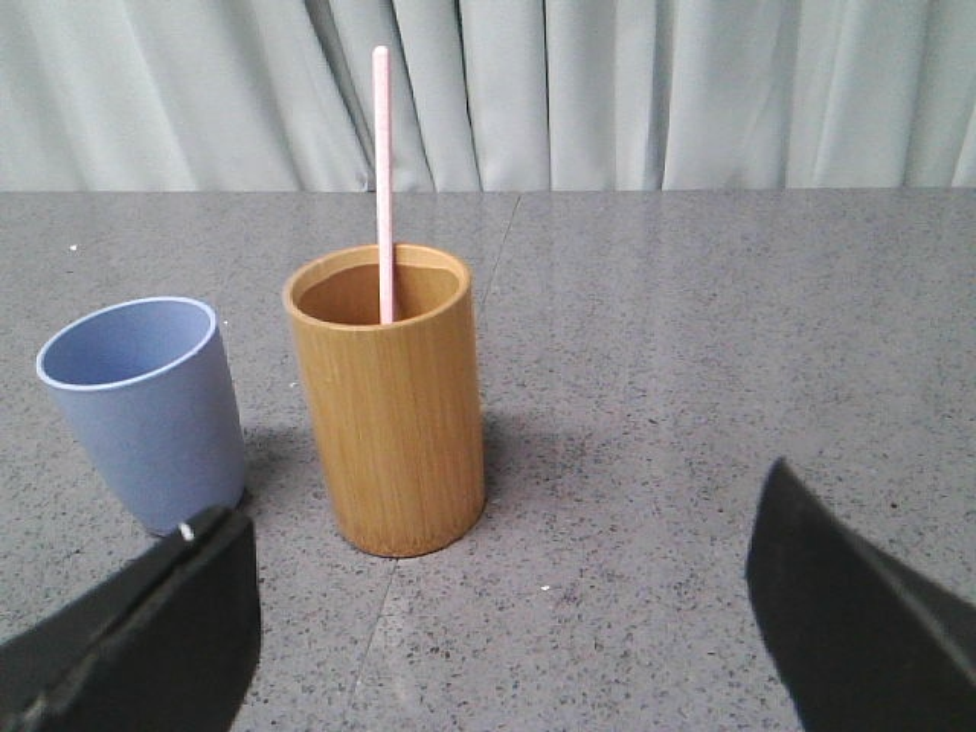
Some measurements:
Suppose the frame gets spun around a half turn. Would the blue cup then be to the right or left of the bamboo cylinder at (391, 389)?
right
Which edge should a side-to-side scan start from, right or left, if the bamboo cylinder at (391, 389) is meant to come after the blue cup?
left
